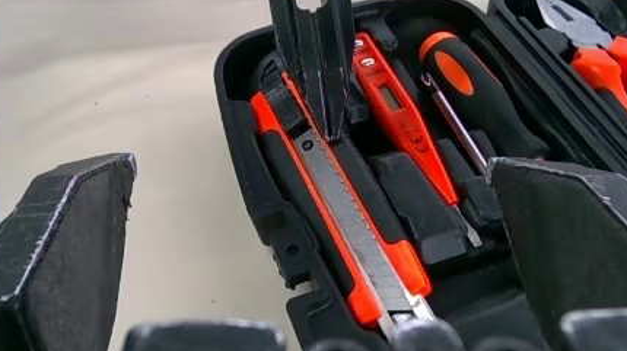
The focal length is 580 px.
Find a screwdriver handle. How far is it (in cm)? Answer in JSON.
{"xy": [471, 86], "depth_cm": 26.0}
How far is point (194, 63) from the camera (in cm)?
31.5
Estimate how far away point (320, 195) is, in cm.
23.0
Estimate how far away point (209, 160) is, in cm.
27.2
